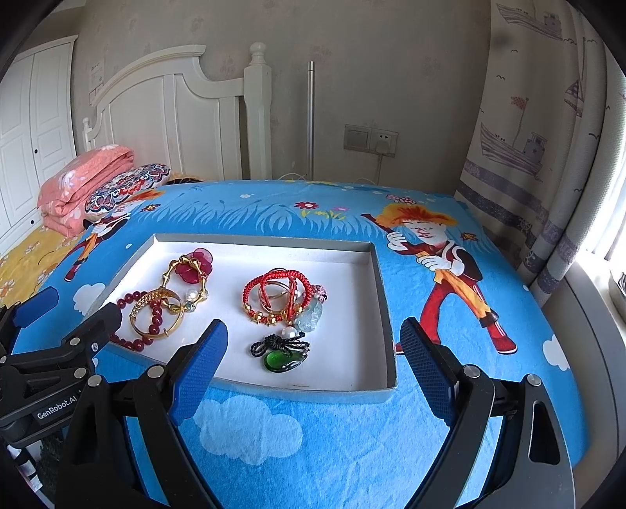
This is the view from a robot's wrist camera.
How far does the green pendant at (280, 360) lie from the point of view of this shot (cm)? 17.4cm
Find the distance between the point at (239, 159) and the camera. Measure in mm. 827mm
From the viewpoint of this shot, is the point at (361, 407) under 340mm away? yes
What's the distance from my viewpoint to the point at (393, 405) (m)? 0.153m
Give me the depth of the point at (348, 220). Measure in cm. 37.5cm
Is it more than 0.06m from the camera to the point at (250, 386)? yes
